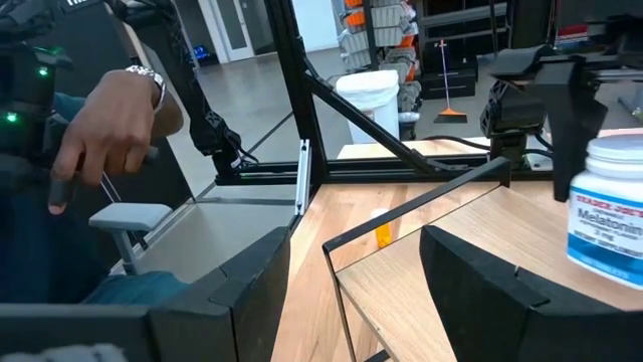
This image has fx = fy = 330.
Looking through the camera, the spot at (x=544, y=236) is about 10 inches away.
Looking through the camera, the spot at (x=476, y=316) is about 3 inches away.
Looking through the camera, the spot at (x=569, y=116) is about 8 inches away.
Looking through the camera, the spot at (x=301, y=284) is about 18 inches away.
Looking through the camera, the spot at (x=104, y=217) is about 29 inches away.
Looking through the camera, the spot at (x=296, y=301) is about 17 inches away.
